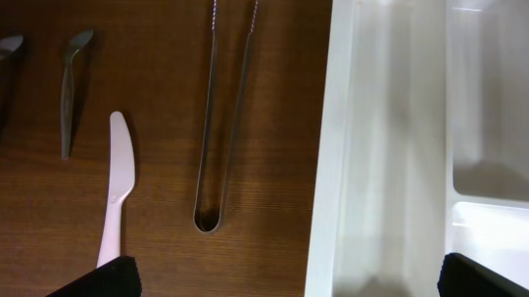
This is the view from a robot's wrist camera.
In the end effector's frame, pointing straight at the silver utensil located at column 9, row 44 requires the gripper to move up.
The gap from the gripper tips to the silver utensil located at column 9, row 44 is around 37 cm.
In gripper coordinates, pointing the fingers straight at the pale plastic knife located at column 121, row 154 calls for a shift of 15 cm left and 5 cm down.
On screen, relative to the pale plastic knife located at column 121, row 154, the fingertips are lower.
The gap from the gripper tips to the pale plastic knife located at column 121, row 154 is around 24 cm.
